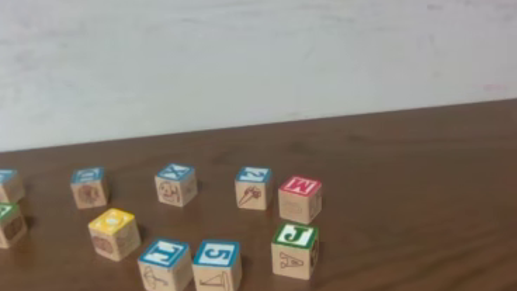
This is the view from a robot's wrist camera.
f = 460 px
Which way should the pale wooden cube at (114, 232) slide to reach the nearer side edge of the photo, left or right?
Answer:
left
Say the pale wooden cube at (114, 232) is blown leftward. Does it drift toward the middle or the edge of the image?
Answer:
the edge
